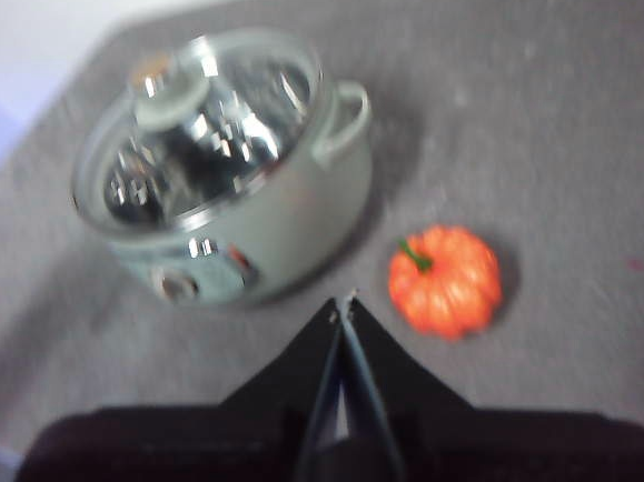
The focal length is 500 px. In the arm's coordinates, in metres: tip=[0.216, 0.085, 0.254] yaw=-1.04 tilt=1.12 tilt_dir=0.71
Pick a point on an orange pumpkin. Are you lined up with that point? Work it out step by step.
Orange pumpkin: pixel (443, 281)
Spot straight below the gripper: below the image
Error right in the image ≈ 0.008 m
Error up in the image ≈ 0.124 m
Image right, in the arm's axes = (cos(yaw), sin(yaw)) = (cos(-1.04), sin(-1.04)) = (0.506, -0.862)
Image up, in the arm's axes = (-sin(yaw), cos(yaw)) = (0.862, 0.506)
Move = error right * image right + error up * image up = 0.008 * (0.506, -0.862) + 0.124 * (0.862, 0.506) = (0.111, 0.056) m
Goal = tip + move = (0.216, 0.085) + (0.111, 0.056) = (0.327, 0.141) m
Distance to move = sqrt(0.111^2 + 0.056^2) = 0.124 m
Lined up (within 0.02 m)? 0.124 >= 0.02, so no
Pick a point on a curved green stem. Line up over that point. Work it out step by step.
Curved green stem: pixel (424, 262)
Spot straight below the gripper: below the image
Error right in the image ≈ -0.002 m
Error up in the image ≈ 0.138 m
Image right, in the arm's axes = (cos(yaw), sin(yaw)) = (cos(-1.04), sin(-1.04)) = (0.506, -0.862)
Image up, in the arm's axes = (-sin(yaw), cos(yaw)) = (0.862, 0.506)
Move = error right * image right + error up * image up = -0.002 * (0.506, -0.862) + 0.138 * (0.862, 0.506) = (0.118, 0.072) m
Goal = tip + move = (0.216, 0.085) + (0.118, 0.072) = (0.334, 0.157) m
Distance to move = sqrt(0.118^2 + 0.072^2) = 0.138 m
Lined up before the move (within 0.02 m)? 0.138 >= 0.02, so no
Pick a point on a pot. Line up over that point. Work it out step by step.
Pot: pixel (224, 173)
Spot straight below the gripper: below the image
Error right in the image ≈ -0.214 m
Error up in the image ≈ 0.330 m
Image right, in the arm's axes = (cos(yaw), sin(yaw)) = (cos(-1.04), sin(-1.04)) = (0.506, -0.862)
Image up, in the arm's axes = (-sin(yaw), cos(yaw)) = (0.862, 0.506)
Move = error right * image right + error up * image up = -0.214 * (0.506, -0.862) + 0.330 * (0.862, 0.506) = (0.176, 0.351) m
Goal = tip + move = (0.216, 0.085) + (0.176, 0.351) = (0.392, 0.436) m
Distance to move = sqrt(0.176^2 + 0.351^2) = 0.393 m
Lined up before the move (within 0.02 m)? 0.393 >= 0.02, so no
